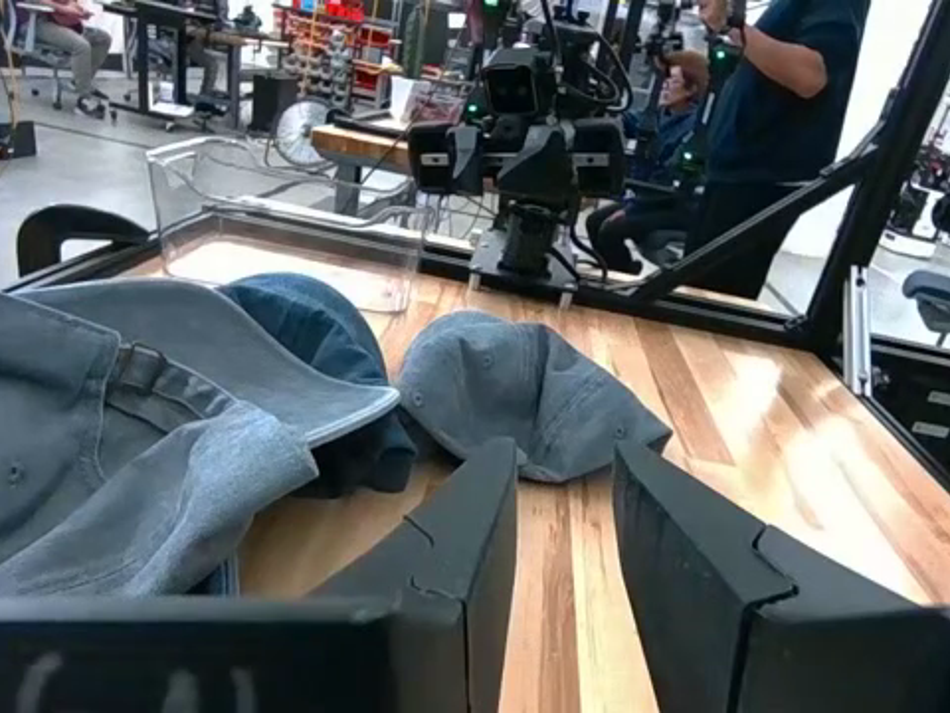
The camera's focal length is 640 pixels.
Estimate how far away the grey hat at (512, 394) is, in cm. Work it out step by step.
Actual size ≈ 17.8 cm
Opposite edges: (403, 361), (665, 441)
Apparent size = √((665 − 403)² + (441 − 361)²) = 274 px
Distance from the camera = focal length × actual size ÷ apparent size = 640 × 17.8 ÷ 274 = 41.6 cm
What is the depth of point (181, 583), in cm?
22.7
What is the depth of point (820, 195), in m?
0.71
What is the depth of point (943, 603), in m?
0.38
